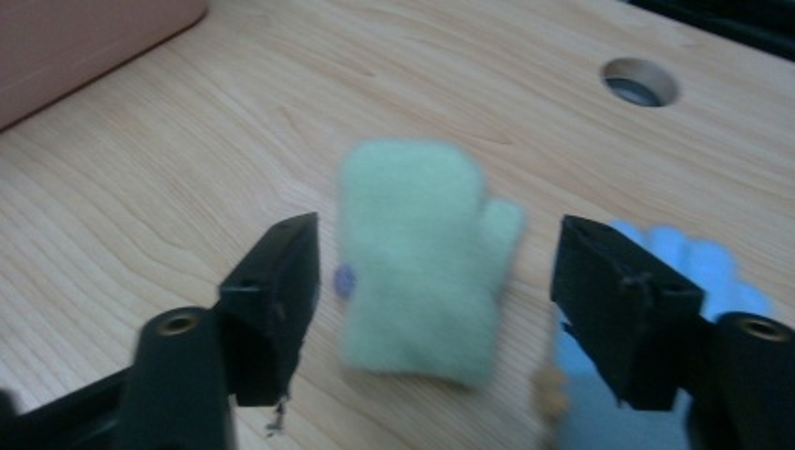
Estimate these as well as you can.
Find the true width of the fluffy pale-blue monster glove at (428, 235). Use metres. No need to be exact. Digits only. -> 0.07
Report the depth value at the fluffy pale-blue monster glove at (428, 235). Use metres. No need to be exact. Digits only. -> 0.17
